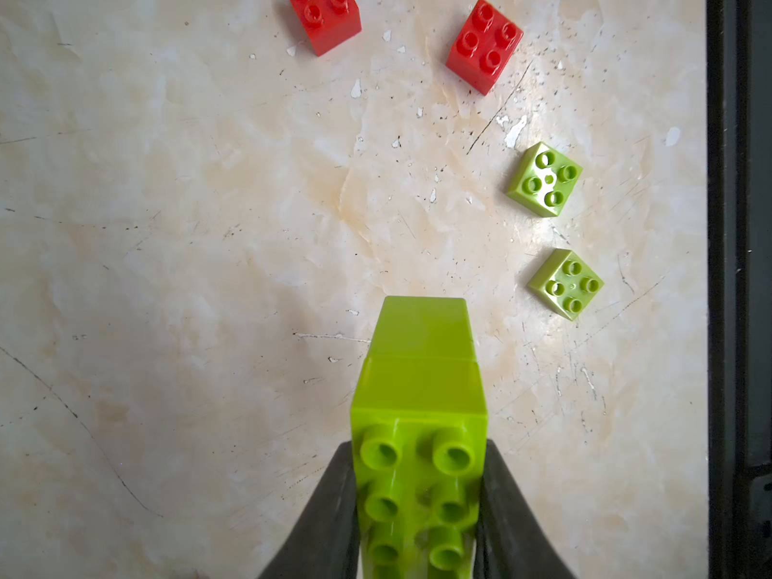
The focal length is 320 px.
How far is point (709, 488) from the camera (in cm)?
25.9
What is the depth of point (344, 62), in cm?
19.9
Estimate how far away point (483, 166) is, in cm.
21.3
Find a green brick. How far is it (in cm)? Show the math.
Pixel: (419, 413)
Edges: (352, 437), (485, 437)
Span in the image = 485 - 352 = 133 px
Real span ≈ 3.1 cm
Distance = focal length · real span / span in the image = 320 · 3.1 / 133 = 7.5 cm
